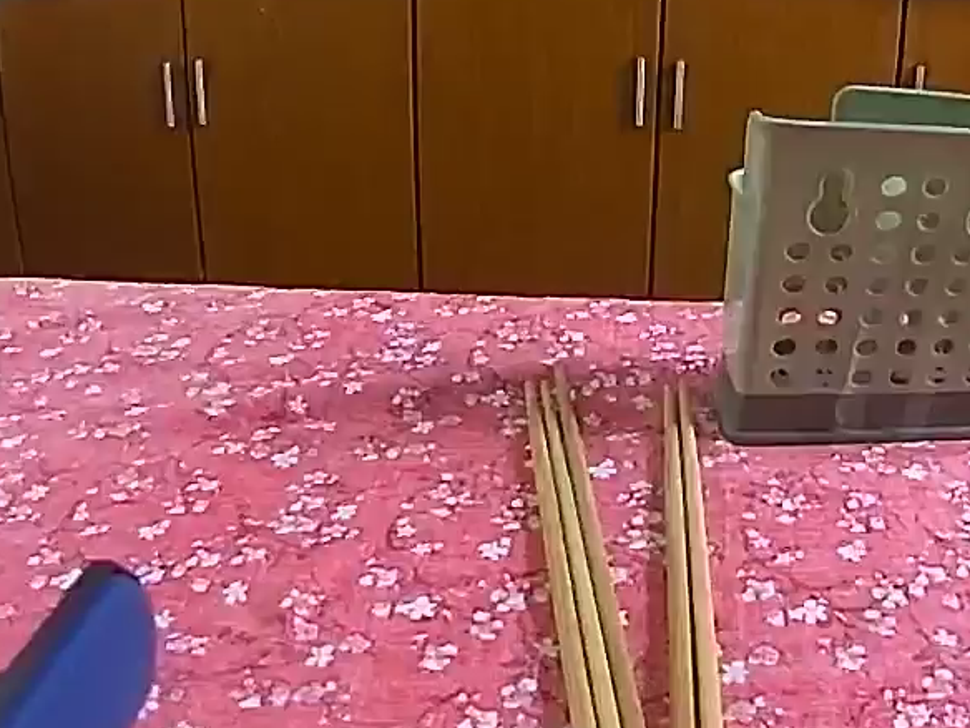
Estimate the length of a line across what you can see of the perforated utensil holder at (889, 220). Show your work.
Physical span ≈ 15.9 cm
Opposite edges: (878, 437), (901, 90)
Apparent span = sqrt((901 - 878)^2 + (437 - 90)^2) = 348 px
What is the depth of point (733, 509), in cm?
39.5
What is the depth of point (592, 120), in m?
1.61
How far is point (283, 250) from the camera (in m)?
1.70
